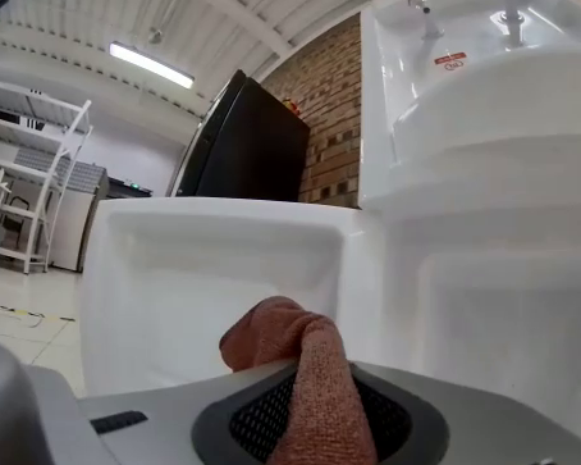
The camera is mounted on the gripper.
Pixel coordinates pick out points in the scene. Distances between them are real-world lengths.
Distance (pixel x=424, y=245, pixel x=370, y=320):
68mm
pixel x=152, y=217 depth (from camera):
167mm
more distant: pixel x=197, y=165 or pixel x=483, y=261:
pixel x=197, y=165
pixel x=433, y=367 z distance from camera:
107mm
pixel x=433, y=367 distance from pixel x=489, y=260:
96mm
